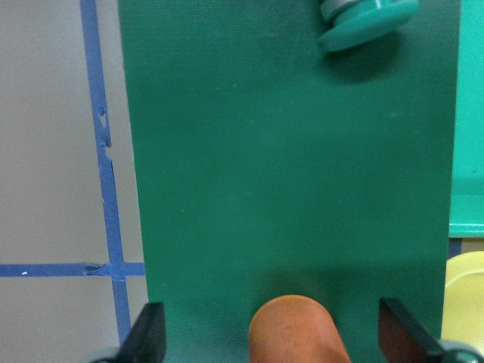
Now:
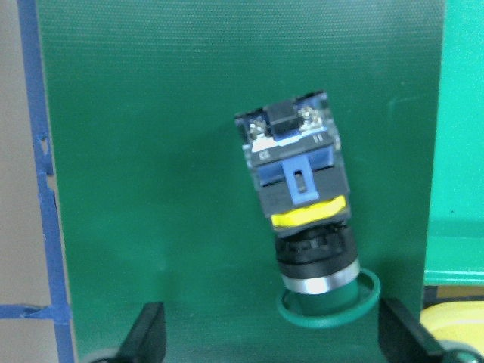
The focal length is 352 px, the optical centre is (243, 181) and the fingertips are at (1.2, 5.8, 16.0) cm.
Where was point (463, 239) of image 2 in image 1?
[481, 197]
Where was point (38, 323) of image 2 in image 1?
[98, 279]
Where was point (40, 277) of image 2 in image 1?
[100, 239]
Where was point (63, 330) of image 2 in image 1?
[119, 287]
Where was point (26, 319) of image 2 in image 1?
[88, 276]
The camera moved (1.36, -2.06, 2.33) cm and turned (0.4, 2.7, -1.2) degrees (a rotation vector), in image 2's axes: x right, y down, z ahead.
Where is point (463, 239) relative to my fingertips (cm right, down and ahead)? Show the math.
Same point in image 1: (481, 197)
Lens distortion: small
Corrected for the turn = (481, 197) rotated by (-0.4, -2.7, 1.2) degrees = (457, 204)
Parallax in y = 204 - 239 = -35 px
Pixels from centre = 204 - 181 = 23 px
Depth = (focal length · move down - pixels from centre · move ahead) / parallax = (352 · (-2.06) - 23 · 2.33) / (-35) = (-725.12 - 53.59) / (-35) = -778.71 / (-35) = 22.2 cm
Right of the camera = (x - centre x) · depth / focal length = (463 - 243) · 22.2 / 352 = 13.9 cm
Down from the camera = (y - centre y) · depth / focal length = (239 - 181) · 22.2 / 352 = 3.7 cm
Offset = (right, down, depth) - fingertips = (13.9, 3.7, 22.2) - (1.2, 5.8, 16.0) = (12.7, -2.1, 6.2) cm
Would the fingertips close on that exact spot? no
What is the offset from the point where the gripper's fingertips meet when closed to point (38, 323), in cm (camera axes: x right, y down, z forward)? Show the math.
Same point in image 1: (98, 279)
Lens distortion: small
Corrected for the turn = (98, 279) rotated by (-0.4, -2.7, 1.2) degrees = (76, 280)
Parallax in y = 280 - 323 = -43 px
Pixels from centre = 280 - 181 = 99 px
Depth = (focal length · move down - pixels from centre · move ahead) / parallax = (352 · (-2.06) - 99 · 2.33) / (-43) = (-725.12 - 230.67) / (-43) = -955.79 / (-43) = 22.2 cm
Right of the camera = (x - centre x) · depth / focal length = (38 - 243) · 22.2 / 352 = -12.9 cm
Down from the camera = (y - centre y) · depth / focal length = (323 - 181) · 22.2 / 352 = 9.0 cm
Offset = (right, down, depth) - fingertips = (-12.9, 9.0, 22.2) - (1.2, 5.8, 16.0) = (-14.1, 3.2, 6.2) cm
Would the fingertips close on that exact spot? no
